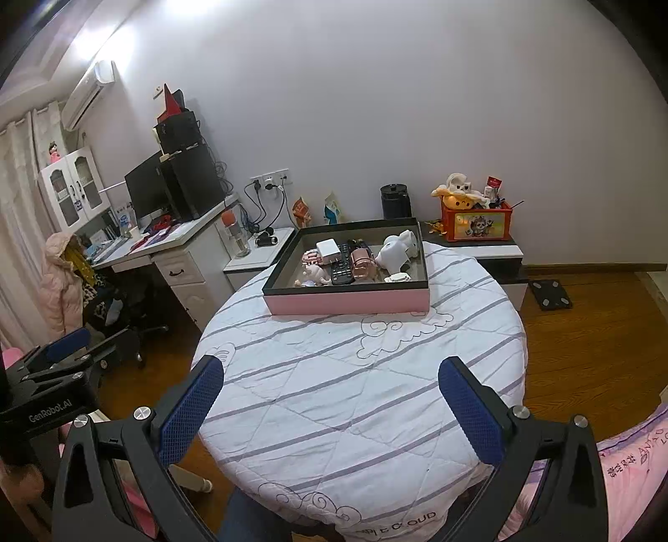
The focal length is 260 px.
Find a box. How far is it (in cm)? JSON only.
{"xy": [376, 298], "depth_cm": 38.9}
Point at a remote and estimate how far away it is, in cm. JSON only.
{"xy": [342, 269], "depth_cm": 50.3}
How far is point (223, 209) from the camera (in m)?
1.30
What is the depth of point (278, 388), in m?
0.34
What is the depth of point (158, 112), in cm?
89.3
